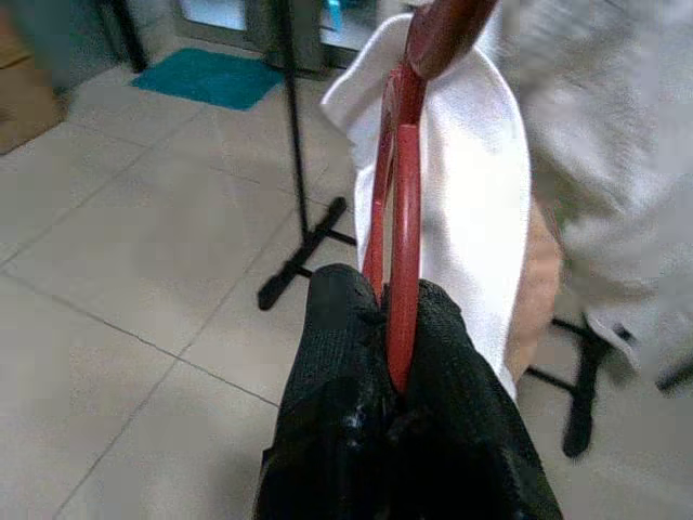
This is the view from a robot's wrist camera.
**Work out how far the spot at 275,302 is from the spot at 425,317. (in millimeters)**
Estimated: 950 millimeters.

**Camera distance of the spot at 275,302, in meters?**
0.998 meters.

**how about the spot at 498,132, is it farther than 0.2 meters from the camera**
No

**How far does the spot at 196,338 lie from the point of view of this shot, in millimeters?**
Maybe 935 millimeters.

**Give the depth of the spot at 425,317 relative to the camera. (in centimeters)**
Around 6.9 centimeters.

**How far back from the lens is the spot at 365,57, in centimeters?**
14.7 centimeters, roughly.

